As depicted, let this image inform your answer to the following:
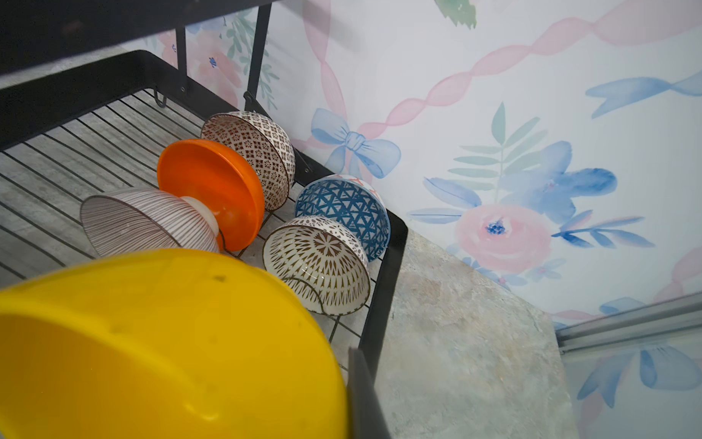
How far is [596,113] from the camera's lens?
0.952 feet

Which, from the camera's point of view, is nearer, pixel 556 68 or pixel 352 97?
pixel 556 68

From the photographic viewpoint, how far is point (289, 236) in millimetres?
275

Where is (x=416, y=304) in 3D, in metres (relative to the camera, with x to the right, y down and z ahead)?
(0.091, 0.114, 0.373)

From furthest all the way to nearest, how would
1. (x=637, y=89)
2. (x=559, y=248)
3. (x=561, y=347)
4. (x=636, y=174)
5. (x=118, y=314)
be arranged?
(x=561, y=347), (x=559, y=248), (x=636, y=174), (x=637, y=89), (x=118, y=314)

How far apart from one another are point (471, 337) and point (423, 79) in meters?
0.337

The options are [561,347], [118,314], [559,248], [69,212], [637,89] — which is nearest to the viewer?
[118,314]

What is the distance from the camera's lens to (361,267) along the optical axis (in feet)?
0.883

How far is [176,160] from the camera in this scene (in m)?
0.233

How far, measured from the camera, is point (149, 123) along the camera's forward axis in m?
0.328

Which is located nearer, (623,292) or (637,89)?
(637,89)

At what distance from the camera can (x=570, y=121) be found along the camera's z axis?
0.301 m

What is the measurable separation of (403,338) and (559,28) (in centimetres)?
34.7

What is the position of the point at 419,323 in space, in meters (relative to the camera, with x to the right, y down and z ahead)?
(0.092, 0.134, 0.358)

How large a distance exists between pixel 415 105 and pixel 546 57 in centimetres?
13.1

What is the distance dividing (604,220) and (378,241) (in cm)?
30.0

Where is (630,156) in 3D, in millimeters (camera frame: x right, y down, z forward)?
(307, -65, 306)

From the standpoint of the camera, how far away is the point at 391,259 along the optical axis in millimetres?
338

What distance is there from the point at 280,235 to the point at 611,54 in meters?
0.354

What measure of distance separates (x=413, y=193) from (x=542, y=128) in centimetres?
17.1

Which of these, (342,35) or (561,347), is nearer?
(342,35)

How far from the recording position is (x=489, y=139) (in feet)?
1.100

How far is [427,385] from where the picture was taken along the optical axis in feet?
1.039
